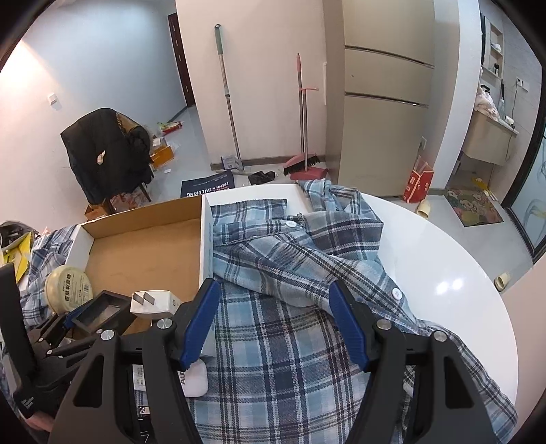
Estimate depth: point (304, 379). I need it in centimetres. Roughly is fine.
15 cm
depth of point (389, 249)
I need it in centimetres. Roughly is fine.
23 cm
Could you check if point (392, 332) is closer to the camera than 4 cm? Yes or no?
no
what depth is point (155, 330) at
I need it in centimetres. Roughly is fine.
7 cm
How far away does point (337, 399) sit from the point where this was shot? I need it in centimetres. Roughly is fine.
13 cm
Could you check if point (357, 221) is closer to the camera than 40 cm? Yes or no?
yes
